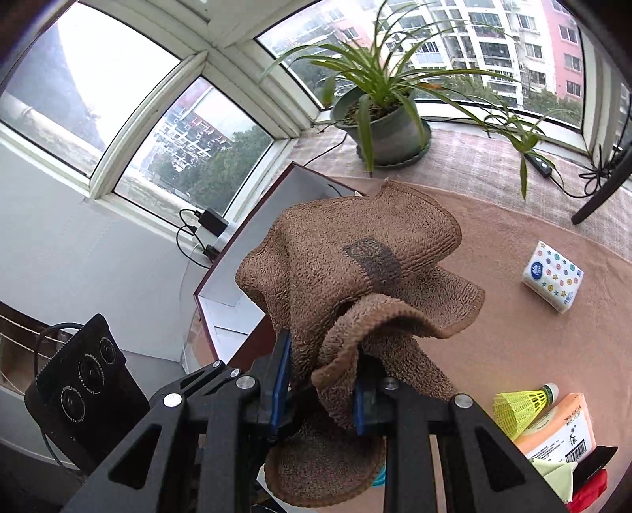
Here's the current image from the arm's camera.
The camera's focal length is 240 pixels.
Q1. Distance of the spot at [140, 115] from the lens?
A1. 12.8in

Q2. Tell me the distance between the spot at [278, 356] and the spot at [114, 355].
A2. 4.9in

Q3. How far does the spot at [165, 283] sit from the spot at [187, 371]?
A3. 9.3in

Q4. Depth reading at the spot at [278, 356]?
A4. 3.7in

Q5. How far is it from the spot at [409, 208] over to the spot at [140, 115]?
A5. 21.8in

Q6. Which one is farther, camera-wise: the spot at [187, 371] or the spot at [352, 233]?
A6. the spot at [187, 371]

Q7. How do the spot at [114, 355] and the spot at [165, 283] compare, which is closer to the camera?
A7. the spot at [114, 355]

Q8. What's the distance to the spot at [409, 208] from the camera position?
A8. 4.8in

